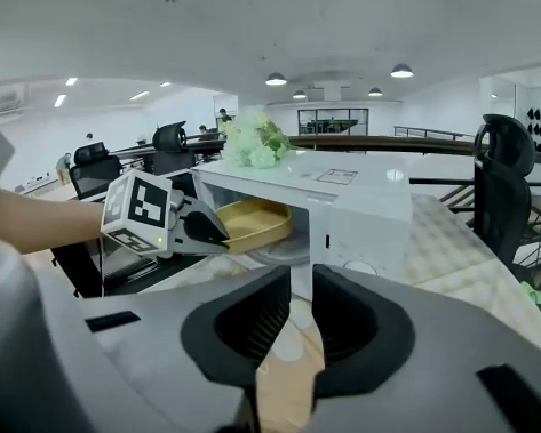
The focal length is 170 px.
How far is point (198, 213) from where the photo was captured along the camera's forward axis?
28.5cm

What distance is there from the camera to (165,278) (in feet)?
1.499

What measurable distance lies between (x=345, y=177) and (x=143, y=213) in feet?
0.928

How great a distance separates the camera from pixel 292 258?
1.298 ft

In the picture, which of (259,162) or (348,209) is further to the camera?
(259,162)

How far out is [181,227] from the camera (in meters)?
0.262

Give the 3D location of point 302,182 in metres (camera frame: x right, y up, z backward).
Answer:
(0.047, 0.050, -0.248)

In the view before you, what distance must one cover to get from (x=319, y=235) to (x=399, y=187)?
134 mm

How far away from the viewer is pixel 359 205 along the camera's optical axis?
17.2cm

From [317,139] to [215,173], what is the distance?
2.283 ft

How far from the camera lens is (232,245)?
0.327 meters

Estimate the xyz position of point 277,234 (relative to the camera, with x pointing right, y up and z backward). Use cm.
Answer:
(1.3, -3.7, -35.4)

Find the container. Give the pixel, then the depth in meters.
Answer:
[253,218], 0.446 meters

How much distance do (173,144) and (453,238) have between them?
1.335 m

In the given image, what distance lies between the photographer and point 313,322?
310 millimetres

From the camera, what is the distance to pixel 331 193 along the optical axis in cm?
20.5

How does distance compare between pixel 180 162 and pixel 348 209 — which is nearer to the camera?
pixel 348 209
